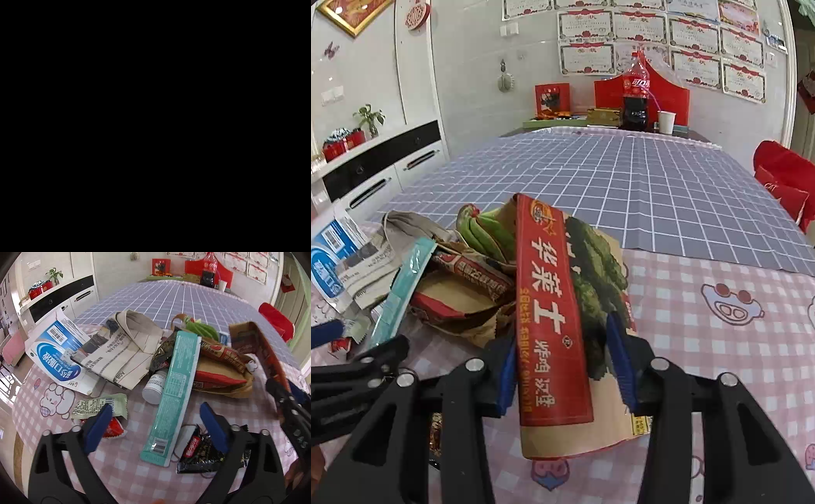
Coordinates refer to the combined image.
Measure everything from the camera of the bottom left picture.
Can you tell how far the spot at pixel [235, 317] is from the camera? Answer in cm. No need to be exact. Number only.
33
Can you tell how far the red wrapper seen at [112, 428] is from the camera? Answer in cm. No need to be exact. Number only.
11
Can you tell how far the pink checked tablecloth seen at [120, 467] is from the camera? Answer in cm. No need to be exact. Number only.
9
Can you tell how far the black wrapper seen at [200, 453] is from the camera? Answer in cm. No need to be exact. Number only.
9
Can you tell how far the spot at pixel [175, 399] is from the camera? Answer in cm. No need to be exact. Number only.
12
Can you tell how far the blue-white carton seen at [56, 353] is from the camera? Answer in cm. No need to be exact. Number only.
16
